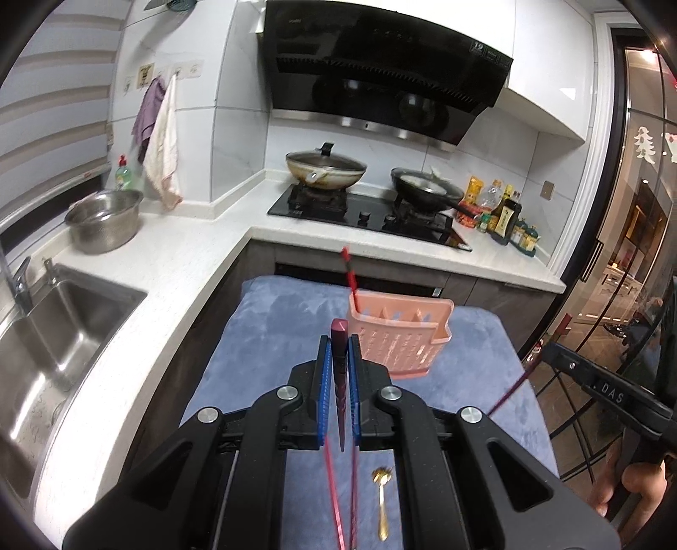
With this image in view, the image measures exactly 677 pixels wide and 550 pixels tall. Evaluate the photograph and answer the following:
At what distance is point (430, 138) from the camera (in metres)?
1.048

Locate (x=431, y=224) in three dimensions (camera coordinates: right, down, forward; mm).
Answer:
(382, -209, 1015)

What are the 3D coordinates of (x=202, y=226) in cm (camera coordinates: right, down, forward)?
(-41.4, -14.7, 70.1)

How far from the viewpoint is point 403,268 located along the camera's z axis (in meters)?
0.831

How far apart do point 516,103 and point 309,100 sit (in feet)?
3.006

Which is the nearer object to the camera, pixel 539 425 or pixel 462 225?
pixel 539 425

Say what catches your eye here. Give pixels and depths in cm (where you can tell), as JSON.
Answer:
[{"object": "dark red chopstick", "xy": [339, 339], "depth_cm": 11.3}, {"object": "white L-shaped counter", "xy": [178, 254], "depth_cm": 55.9}, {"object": "gas hob", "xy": [364, 212]}]

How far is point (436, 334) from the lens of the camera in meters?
0.438

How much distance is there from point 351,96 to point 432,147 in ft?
1.567

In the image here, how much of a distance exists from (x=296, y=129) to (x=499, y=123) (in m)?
1.058

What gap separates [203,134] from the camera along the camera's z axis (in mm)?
602

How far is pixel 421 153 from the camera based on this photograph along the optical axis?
1149 millimetres

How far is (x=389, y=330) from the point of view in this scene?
38.1 cm

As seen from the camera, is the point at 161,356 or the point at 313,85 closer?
the point at 161,356

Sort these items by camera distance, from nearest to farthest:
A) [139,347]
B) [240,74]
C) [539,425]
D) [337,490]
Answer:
1. [337,490]
2. [139,347]
3. [539,425]
4. [240,74]

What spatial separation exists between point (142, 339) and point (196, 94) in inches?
26.06

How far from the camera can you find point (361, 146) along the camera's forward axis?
114.4 centimetres

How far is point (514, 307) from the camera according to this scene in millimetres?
922
